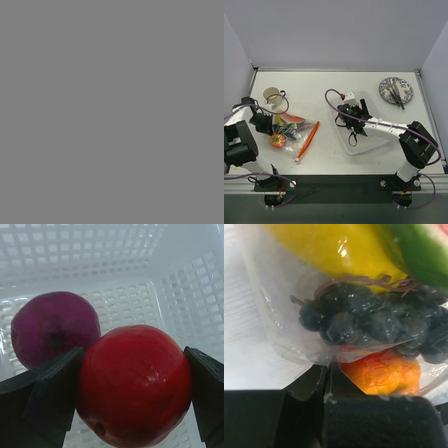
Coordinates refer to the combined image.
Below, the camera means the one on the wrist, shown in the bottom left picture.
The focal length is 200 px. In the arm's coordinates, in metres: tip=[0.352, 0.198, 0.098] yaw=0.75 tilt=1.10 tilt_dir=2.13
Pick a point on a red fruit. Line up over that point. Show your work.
Red fruit: pixel (134, 380)
Where the gripper would land: (130, 349)
Error right in the picture ~ -0.016 m
Error up in the picture ~ -0.018 m
Picture right, in the arm's axes = (cos(yaw), sin(yaw)) = (cos(0.75), sin(0.75)) = (0.732, 0.682)
Picture up, in the arm's axes = (-sin(yaw), cos(yaw)) = (-0.682, 0.732)
Move = error right * picture right + error up * picture up = -0.016 * (0.732, 0.682) + (-0.018) * (-0.682, 0.732) = (0.001, -0.024) m
Goal = tip + move = (0.352, 0.198) + (0.001, -0.024) = (0.353, 0.174) m
Distance to move = sqrt(0.001**2 + (-0.024)**2) = 0.024 m
Lined up before the move (within 0.02 m)? 0.024 >= 0.02, so no
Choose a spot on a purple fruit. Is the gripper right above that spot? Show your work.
Purple fruit: pixel (56, 327)
Where the gripper would land: (130, 349)
Error right in the picture ~ -0.052 m
Error up in the picture ~ 0.016 m
Picture right, in the arm's axes = (cos(yaw), sin(yaw)) = (cos(0.75), sin(0.75)) = (0.732, 0.682)
Picture up, in the arm's axes = (-sin(yaw), cos(yaw)) = (-0.682, 0.732)
Move = error right * picture right + error up * picture up = -0.052 * (0.732, 0.682) + 0.016 * (-0.682, 0.732) = (-0.049, -0.024) m
Goal = tip + move = (0.352, 0.198) + (-0.049, -0.024) = (0.303, 0.174) m
Distance to move = sqrt((-0.049)**2 + (-0.024)**2) = 0.055 m
Lined up (within 0.02 m)? 0.055 >= 0.02, so no
